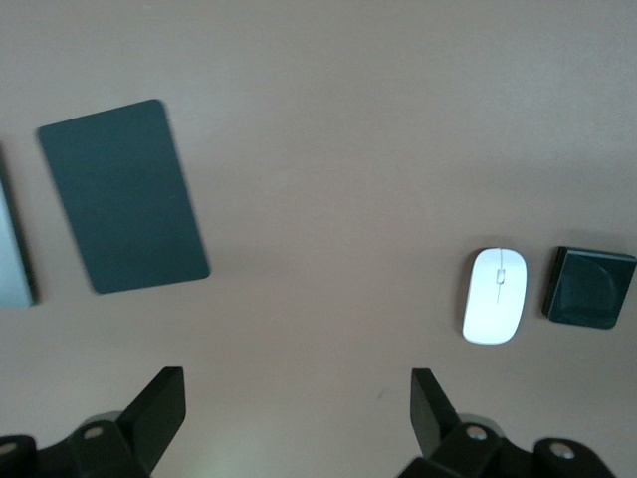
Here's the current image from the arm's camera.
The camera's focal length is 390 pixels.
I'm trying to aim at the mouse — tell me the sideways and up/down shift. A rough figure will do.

right 20 cm, up 1 cm

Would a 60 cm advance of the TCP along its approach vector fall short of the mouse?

nope

